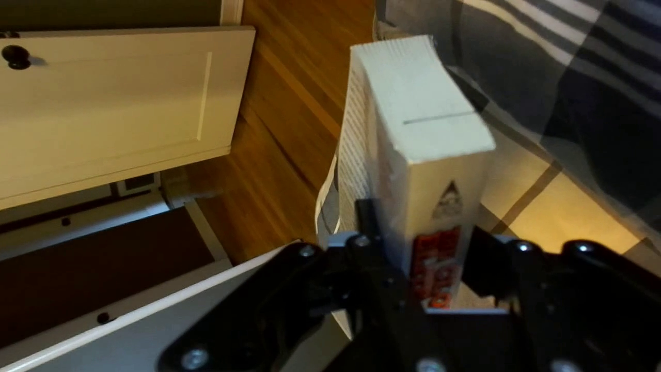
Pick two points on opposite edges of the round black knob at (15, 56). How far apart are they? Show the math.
Physical size: about 8.1 cm
Opposite edges: (14, 45), (18, 70)
Size in pixels = sqrt((18 - 14)^2 + (70 - 45)^2) = 25 px
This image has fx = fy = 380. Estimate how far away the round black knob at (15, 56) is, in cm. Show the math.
Depth = focal length * physical size / size in pixels = 380 * 8.1 / 25 = 123.1 cm
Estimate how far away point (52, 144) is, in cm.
163.8
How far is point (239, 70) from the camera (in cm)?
191.5
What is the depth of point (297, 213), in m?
2.01
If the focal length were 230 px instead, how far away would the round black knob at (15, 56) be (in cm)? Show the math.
Depth = focal length * physical size / size in pixels = 230 * 8.1 / 25 = 74.5 cm
